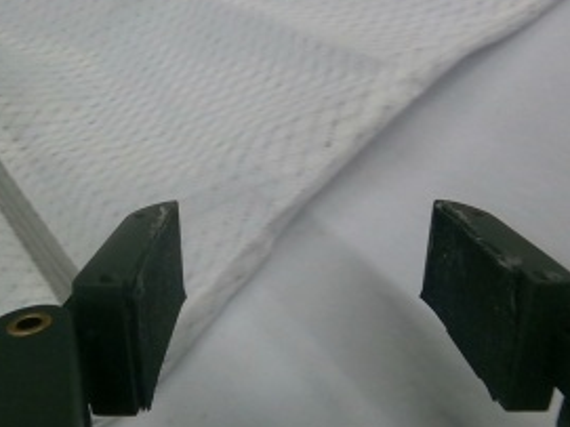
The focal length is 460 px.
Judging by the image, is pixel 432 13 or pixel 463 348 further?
pixel 432 13

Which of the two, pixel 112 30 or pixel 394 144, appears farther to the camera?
pixel 112 30

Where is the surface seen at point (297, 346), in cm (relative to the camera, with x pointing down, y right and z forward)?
(3.8, 0.4, 13.2)

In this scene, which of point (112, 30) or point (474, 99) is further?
point (112, 30)

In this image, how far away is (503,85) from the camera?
162 millimetres

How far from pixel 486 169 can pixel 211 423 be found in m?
0.114

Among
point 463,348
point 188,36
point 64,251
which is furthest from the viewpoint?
point 188,36

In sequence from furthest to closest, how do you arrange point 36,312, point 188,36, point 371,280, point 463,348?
point 188,36 → point 371,280 → point 463,348 → point 36,312

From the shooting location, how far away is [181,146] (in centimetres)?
18.2

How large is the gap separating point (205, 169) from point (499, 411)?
4.81 inches

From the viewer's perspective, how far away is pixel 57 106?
0.704ft

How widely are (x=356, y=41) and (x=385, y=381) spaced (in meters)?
0.135

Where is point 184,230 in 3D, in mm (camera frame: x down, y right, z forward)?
(6, -36, 161)

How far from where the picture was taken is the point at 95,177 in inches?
7.23

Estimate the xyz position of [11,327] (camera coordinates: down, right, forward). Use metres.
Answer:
(0.016, -0.039, 0.065)

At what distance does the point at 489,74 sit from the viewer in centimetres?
16.6

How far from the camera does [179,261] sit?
3.98 inches

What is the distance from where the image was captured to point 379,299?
0.439 ft

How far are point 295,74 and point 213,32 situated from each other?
0.054m

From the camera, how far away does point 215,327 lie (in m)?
0.140

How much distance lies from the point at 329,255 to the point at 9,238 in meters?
0.125

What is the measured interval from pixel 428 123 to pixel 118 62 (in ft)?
0.495

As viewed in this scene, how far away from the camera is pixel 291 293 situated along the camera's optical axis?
5.54 inches
